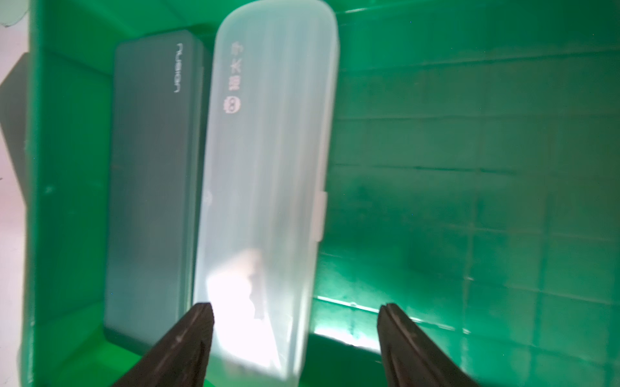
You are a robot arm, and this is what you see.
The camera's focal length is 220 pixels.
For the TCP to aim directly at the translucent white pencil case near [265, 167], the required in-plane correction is 0.023m to the left and 0.044m up.
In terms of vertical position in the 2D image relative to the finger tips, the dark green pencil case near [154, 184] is further up.
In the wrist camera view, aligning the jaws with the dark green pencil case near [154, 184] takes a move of 0.100m to the left and 0.028m up.
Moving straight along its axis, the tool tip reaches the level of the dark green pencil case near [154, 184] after 0.069m.
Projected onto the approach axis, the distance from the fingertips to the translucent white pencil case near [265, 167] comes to 0.057m.
